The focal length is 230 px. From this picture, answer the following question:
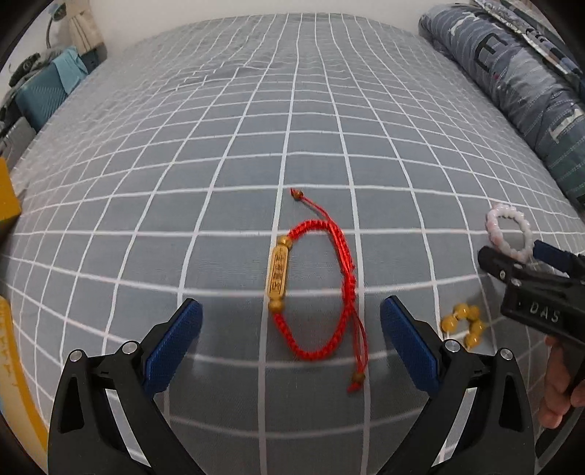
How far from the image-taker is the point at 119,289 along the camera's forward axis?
0.110 meters

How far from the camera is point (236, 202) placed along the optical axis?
5.69 inches

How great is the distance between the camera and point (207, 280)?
11.6cm

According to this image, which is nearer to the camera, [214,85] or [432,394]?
[432,394]

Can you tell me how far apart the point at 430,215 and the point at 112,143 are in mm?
356

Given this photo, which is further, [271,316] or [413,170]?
[413,170]

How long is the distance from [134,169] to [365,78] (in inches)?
14.69

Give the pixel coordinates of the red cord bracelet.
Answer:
(314,289)

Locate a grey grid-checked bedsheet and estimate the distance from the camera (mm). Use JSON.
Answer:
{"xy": [256, 128], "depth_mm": 194}

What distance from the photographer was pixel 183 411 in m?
0.078

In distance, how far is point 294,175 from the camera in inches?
6.21

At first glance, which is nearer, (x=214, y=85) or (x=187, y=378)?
(x=187, y=378)

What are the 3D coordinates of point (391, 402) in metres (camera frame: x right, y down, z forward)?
(0.050, 0.081, 0.082)

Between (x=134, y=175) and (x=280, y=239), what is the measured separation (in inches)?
6.14

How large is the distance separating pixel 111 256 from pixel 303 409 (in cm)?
15.3

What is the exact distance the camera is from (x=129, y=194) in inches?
5.96

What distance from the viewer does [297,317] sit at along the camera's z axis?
0.351 ft

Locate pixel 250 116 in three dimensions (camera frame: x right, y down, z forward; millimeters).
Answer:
(-43, -129, 207)

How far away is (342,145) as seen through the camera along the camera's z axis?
0.180 m
